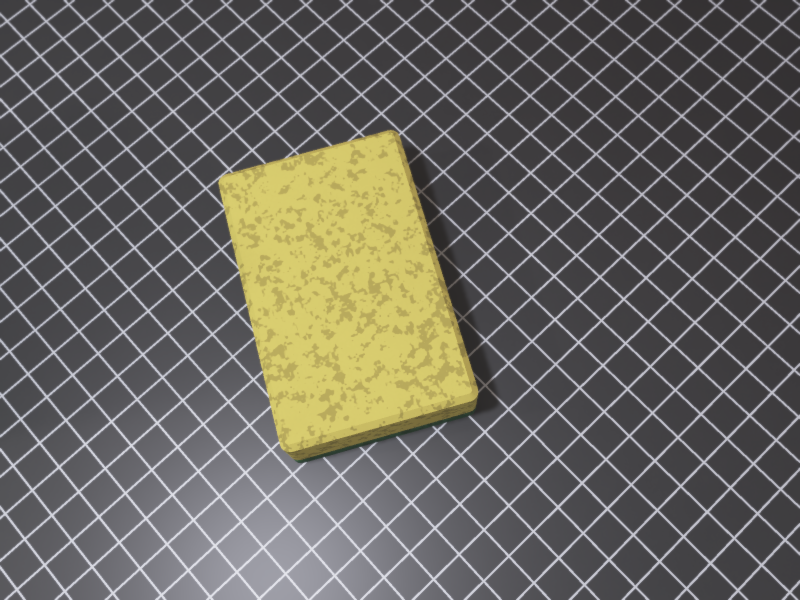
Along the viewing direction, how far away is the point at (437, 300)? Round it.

approximately 11 in

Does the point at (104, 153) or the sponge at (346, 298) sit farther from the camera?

the point at (104, 153)

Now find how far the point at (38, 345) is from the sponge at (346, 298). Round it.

approximately 4 in

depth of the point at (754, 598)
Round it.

approximately 11 in

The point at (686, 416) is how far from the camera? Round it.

approximately 12 in

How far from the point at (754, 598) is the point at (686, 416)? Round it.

approximately 2 in

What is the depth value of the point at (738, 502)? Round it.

approximately 12 in

